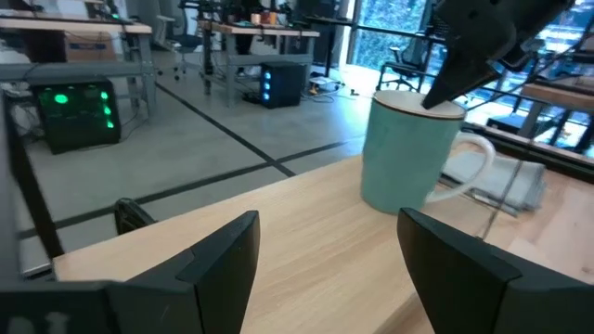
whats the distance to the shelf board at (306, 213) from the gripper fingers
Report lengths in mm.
219 millimetres, roughly.
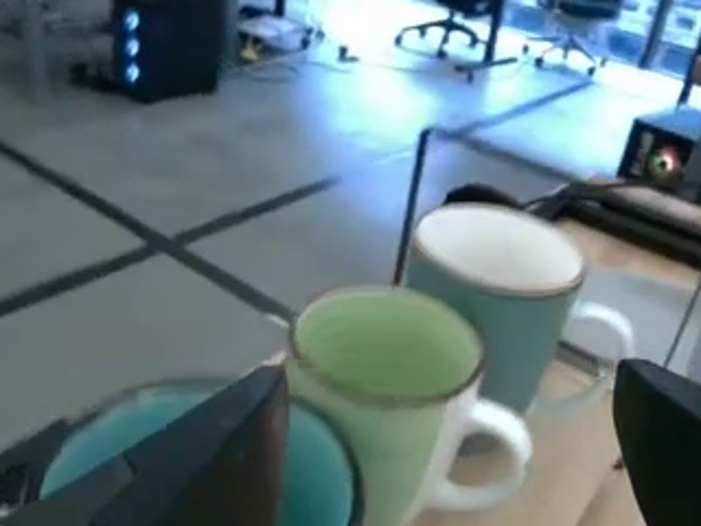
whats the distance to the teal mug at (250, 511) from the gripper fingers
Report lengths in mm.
37 millimetres, roughly.
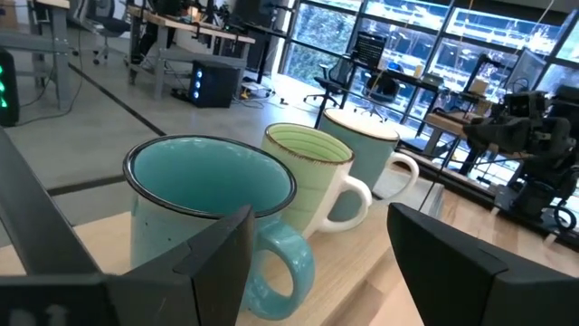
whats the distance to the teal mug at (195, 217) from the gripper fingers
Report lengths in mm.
75 millimetres, roughly.
